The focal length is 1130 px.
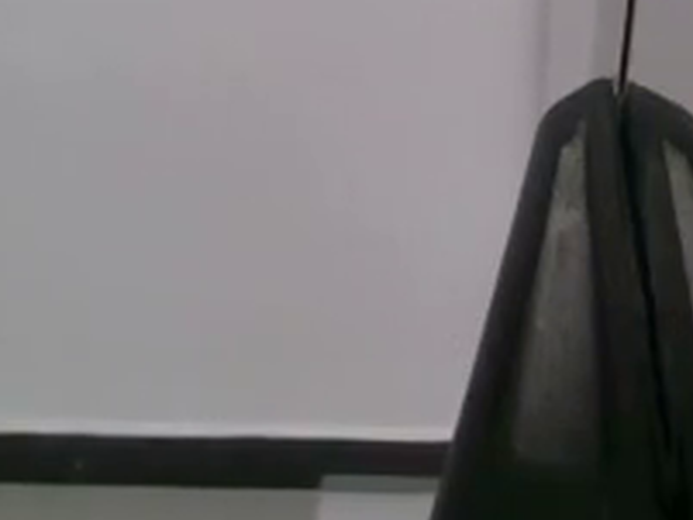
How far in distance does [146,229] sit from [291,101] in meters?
0.17

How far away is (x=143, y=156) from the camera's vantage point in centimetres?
82.5

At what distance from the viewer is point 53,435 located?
1047mm

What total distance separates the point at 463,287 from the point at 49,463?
1.411 feet

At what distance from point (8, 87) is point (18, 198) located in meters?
0.10

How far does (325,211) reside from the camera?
2.771ft

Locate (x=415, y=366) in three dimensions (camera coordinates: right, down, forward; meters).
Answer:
(0.058, 0.089, 0.965)

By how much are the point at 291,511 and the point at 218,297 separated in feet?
0.83

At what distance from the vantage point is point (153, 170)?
0.83 m

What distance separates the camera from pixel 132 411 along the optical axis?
1.03m

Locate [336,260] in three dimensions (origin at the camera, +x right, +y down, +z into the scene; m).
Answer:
(-0.008, -0.001, 0.879)

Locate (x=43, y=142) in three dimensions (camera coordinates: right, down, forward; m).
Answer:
(-0.211, -0.084, 0.823)

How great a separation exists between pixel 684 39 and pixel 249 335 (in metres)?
0.63

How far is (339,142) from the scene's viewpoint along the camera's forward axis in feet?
2.61

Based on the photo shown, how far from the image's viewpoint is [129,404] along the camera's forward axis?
102.6 centimetres

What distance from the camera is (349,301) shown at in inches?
35.85

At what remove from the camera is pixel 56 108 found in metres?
0.80
